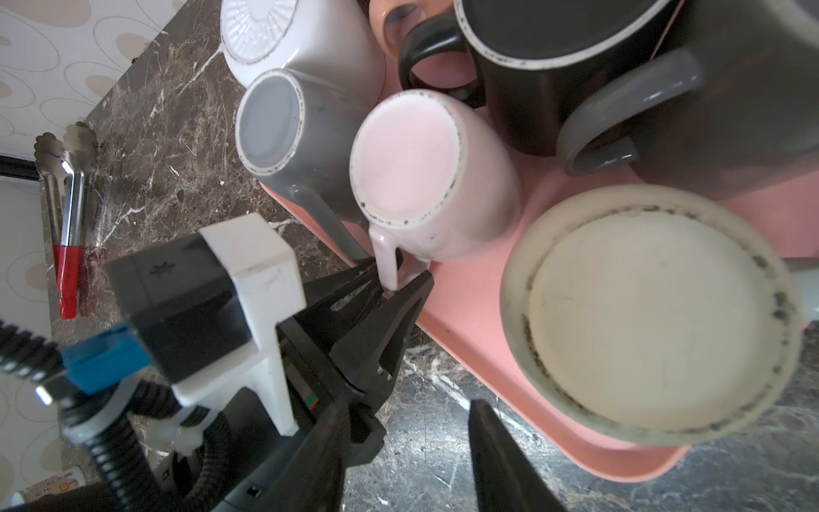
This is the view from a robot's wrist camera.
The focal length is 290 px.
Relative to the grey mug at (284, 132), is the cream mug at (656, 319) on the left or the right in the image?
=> right
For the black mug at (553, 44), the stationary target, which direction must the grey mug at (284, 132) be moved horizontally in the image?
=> right
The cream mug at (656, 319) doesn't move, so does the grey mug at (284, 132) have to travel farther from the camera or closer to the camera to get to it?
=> closer
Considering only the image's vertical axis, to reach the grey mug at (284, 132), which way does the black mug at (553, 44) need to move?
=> down
